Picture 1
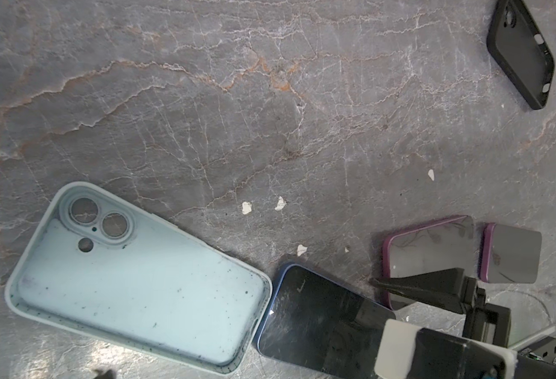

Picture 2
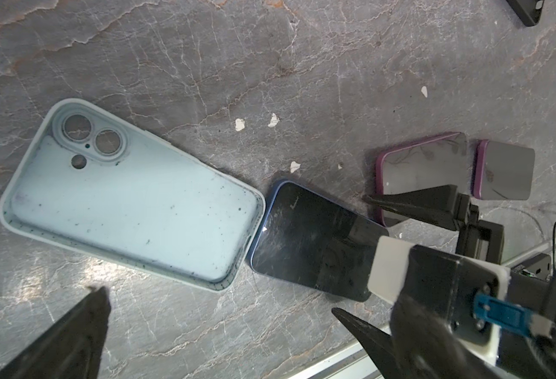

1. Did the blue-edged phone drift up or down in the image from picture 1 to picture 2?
up
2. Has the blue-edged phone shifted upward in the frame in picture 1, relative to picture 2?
no
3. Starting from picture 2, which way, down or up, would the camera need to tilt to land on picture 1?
up
